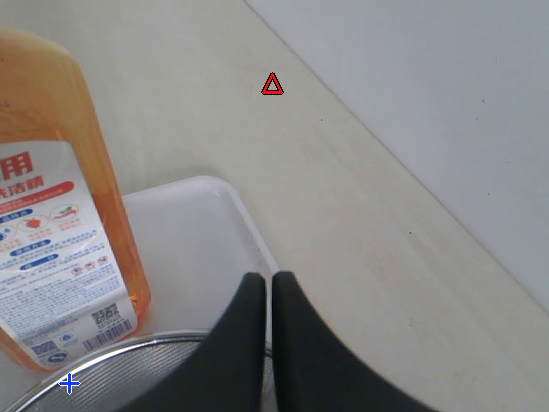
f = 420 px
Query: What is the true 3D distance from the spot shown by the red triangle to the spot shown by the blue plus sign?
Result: Roughly 408 mm
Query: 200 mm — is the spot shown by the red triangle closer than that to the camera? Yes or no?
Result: No
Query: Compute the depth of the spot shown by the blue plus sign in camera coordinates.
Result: Roughly 203 mm
